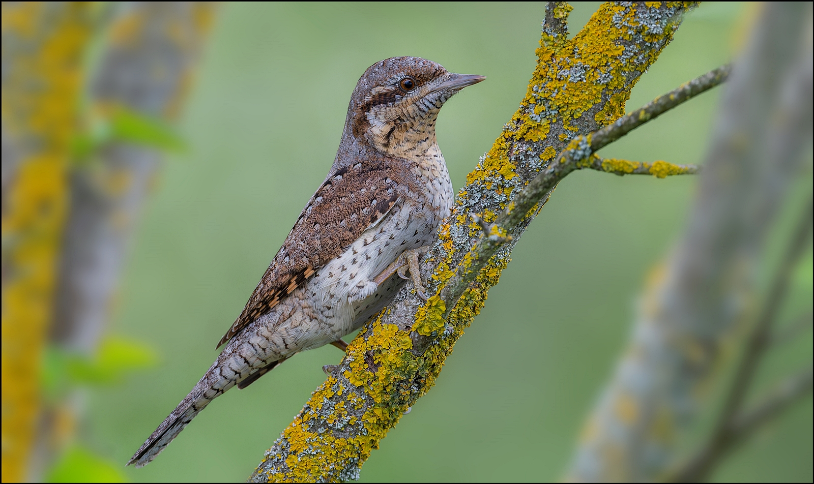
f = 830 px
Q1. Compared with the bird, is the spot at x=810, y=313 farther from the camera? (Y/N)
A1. N.

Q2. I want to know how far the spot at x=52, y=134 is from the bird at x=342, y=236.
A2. 14.0 cm.

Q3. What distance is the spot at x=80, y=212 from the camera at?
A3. 11.5 cm.

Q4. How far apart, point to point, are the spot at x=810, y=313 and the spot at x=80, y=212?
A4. 10.6 cm.

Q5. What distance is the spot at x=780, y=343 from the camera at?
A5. 11.8 cm.

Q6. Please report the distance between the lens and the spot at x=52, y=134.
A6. 11.5 cm.

